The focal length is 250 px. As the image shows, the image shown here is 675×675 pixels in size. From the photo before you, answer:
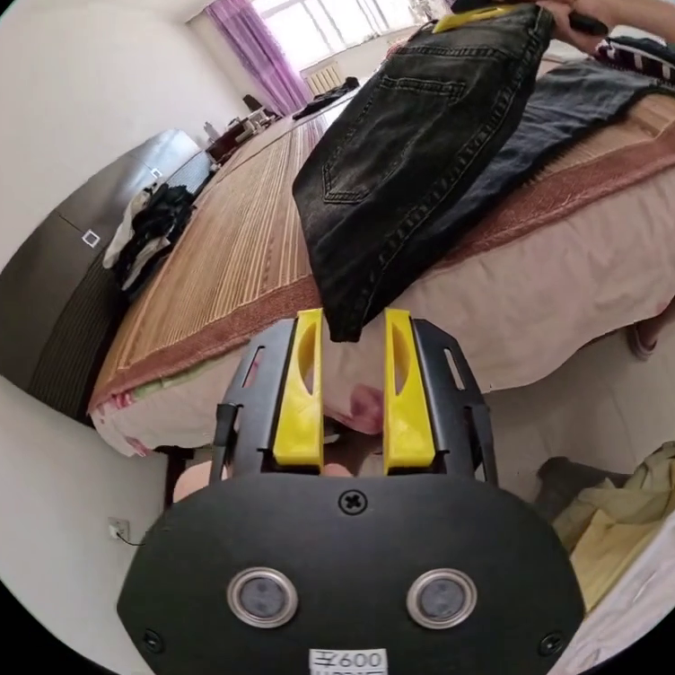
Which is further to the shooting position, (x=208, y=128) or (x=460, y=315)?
(x=208, y=128)

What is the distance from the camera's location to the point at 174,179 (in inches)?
75.90

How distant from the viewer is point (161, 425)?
24.11 inches

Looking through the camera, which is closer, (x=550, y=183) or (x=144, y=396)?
(x=550, y=183)

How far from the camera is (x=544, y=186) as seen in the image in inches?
9.94

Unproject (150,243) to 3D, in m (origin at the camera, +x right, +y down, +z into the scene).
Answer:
(-0.930, -0.432, 0.997)

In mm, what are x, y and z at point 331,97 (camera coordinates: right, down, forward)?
(-67, -1725, 1316)

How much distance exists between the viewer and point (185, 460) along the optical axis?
1.46 meters

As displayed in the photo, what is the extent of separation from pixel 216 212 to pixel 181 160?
2095 mm

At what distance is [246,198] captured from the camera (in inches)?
33.87

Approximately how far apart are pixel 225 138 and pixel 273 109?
2.53 m

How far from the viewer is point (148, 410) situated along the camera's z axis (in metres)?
0.59

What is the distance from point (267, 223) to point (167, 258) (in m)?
0.77

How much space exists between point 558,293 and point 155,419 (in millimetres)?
930

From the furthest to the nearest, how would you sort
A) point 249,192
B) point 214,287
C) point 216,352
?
1. point 249,192
2. point 214,287
3. point 216,352

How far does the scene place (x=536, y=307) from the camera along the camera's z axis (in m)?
0.27

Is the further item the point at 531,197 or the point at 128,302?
the point at 128,302

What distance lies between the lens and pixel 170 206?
1071mm

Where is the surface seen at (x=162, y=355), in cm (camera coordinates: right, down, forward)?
(-43.2, 5.5, 54.7)

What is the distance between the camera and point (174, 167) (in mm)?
1952

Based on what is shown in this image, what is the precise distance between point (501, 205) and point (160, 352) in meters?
0.78

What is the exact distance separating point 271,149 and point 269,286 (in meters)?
1.22

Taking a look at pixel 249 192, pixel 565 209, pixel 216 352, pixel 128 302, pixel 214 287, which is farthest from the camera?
pixel 128 302
